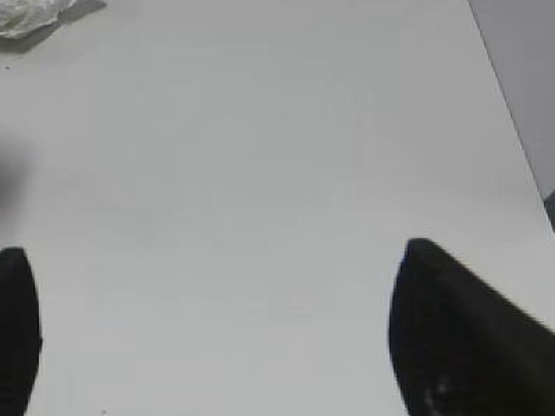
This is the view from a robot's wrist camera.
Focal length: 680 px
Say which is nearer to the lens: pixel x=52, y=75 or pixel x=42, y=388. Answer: pixel x=42, y=388
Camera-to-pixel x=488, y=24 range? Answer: 0.511 metres
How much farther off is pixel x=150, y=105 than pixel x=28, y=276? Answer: 0.316 metres
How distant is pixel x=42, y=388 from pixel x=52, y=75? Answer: 0.201 metres
